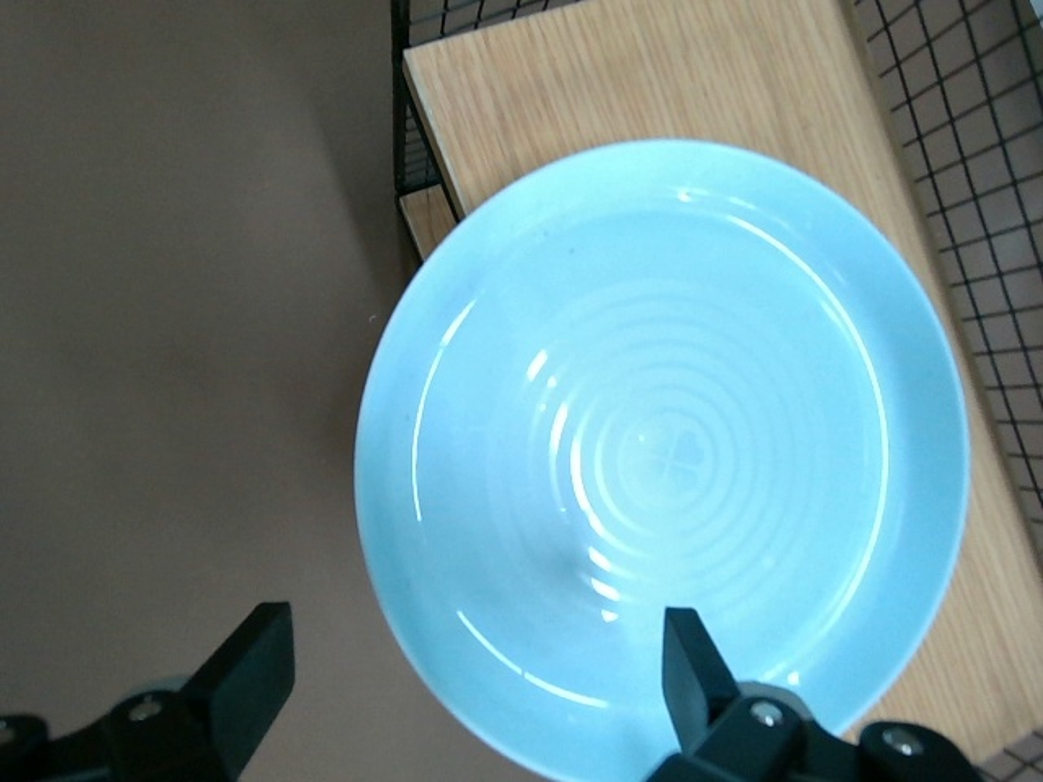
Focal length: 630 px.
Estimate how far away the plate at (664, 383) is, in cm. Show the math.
True span ~ 17.1 cm
Edge pixels: (359, 525), (958, 382)
Apparent span = sqrt((958 - 359)**2 + (525 - 382)**2) = 616 px
Depth = focal length * true span / apparent span = 630 * 17.1 / 616 = 17.5 cm
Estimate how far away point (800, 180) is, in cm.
17.1
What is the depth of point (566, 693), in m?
0.171
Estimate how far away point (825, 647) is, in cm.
18.1
